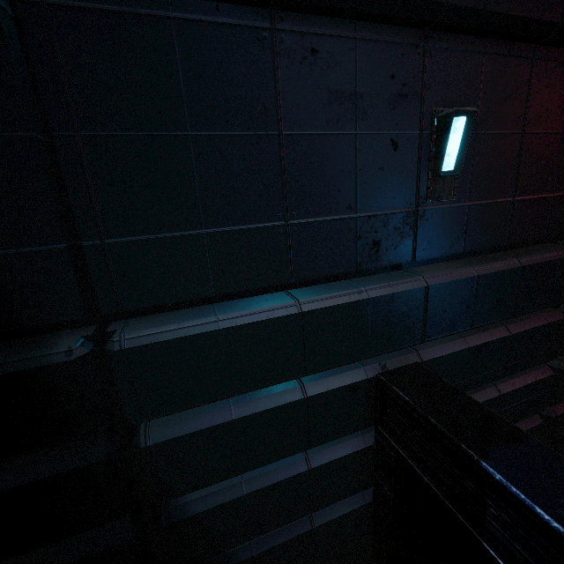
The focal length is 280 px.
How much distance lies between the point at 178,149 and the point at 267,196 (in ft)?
2.58

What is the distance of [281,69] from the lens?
228 cm

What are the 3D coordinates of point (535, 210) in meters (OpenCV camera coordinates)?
(3.30, -0.94, 3.68)

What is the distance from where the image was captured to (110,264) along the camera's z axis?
87.3 inches

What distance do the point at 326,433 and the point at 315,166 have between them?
9.14ft

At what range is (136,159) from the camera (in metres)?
2.10

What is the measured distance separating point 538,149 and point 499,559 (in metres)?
4.18

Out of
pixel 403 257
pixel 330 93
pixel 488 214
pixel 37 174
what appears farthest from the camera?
pixel 488 214

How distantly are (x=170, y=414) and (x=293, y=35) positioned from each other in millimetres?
3363

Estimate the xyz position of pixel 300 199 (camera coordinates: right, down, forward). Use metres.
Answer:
(0.17, -0.76, 2.60)

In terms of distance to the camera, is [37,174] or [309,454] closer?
[37,174]

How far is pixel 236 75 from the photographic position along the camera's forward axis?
219 centimetres

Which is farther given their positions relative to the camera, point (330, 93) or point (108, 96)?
point (330, 93)

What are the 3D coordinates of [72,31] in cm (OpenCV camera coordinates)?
(-135, -162, 183)

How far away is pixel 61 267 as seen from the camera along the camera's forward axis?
6.93ft

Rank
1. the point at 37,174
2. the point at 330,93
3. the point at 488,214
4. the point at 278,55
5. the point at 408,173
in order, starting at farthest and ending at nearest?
the point at 488,214
the point at 408,173
the point at 330,93
the point at 278,55
the point at 37,174

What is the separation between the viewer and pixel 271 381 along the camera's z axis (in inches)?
107

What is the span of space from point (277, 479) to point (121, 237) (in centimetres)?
290

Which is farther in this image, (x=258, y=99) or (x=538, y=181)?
(x=538, y=181)

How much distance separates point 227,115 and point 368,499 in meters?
4.66

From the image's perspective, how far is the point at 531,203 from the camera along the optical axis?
3625 millimetres

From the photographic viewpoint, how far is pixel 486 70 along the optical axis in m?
2.92

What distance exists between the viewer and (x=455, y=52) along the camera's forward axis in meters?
2.76
